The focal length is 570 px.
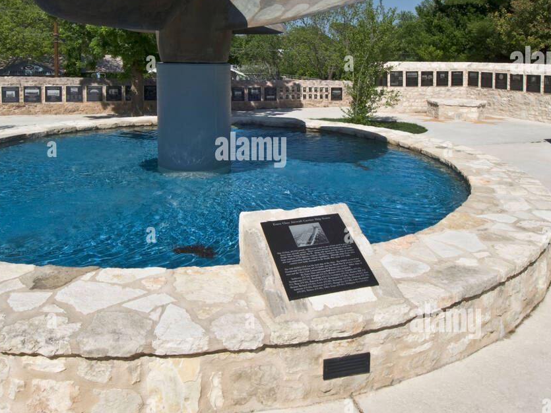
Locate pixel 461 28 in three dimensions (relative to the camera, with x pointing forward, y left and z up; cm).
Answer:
(3533, -1157, 1109)

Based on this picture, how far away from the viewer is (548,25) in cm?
2260

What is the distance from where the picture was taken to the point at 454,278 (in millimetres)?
4618

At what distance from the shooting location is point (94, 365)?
3.58m

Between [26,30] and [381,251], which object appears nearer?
[381,251]

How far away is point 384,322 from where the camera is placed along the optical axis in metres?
4.04

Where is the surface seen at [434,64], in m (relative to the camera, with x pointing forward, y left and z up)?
(22.13, -6.18, 5.53)

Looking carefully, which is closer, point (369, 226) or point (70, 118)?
point (369, 226)

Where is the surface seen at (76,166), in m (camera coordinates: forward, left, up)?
(10.01, 3.59, 0.72)

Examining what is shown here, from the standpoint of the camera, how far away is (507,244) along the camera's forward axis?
18.1ft

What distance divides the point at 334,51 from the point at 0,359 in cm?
1590

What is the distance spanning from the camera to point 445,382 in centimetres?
423

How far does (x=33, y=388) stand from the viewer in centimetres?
359

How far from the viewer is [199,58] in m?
9.06

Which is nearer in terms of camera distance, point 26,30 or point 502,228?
point 502,228

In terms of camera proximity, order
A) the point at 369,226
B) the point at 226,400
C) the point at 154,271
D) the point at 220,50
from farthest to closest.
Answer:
1. the point at 220,50
2. the point at 369,226
3. the point at 154,271
4. the point at 226,400

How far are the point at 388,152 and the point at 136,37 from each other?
9855 millimetres

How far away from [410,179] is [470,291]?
5321 mm

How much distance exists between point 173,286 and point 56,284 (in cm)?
92

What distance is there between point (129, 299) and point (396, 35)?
47.1 feet

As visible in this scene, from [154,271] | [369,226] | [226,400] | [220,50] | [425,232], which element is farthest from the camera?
[220,50]

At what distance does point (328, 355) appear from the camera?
395cm

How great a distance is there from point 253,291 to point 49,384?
1.59 meters
